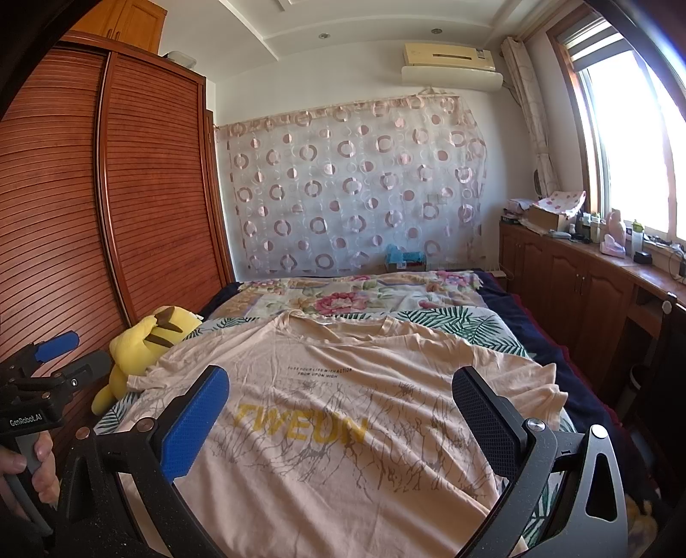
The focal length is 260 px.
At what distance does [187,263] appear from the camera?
44.50 inches

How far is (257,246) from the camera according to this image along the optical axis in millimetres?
2325

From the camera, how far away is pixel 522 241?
162.8 cm

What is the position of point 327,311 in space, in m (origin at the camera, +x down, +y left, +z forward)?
(0.078, 0.057, 1.190)

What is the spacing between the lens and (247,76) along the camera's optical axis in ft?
5.870

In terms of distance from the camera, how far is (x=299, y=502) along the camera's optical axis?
17.8cm

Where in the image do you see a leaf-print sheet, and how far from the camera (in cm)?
(463, 326), 43.7 cm

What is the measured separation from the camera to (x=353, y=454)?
230mm

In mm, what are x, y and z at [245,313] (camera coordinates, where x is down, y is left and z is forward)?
(90, 431, 1162)

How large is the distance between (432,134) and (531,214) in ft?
3.265

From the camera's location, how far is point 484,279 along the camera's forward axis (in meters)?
1.360

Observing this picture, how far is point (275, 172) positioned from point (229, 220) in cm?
62.0

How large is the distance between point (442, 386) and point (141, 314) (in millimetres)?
1040

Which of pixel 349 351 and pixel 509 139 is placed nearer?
pixel 349 351

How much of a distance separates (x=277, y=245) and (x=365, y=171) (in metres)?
0.988

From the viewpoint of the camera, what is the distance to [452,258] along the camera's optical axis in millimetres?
2101

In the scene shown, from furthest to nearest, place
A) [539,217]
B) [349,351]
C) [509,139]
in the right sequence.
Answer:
[509,139] → [539,217] → [349,351]

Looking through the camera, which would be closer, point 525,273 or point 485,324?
point 485,324
